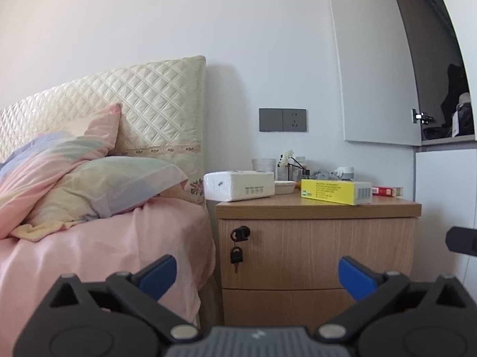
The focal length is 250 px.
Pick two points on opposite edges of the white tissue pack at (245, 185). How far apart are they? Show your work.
Real span ≈ 16.4 cm
Endpoints: (203, 188), (275, 183)
Span in the image = √((275 − 203)² + (188 − 183)²) = 72 px
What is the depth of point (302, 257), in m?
0.467
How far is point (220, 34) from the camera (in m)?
0.838
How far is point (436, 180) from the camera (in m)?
0.775
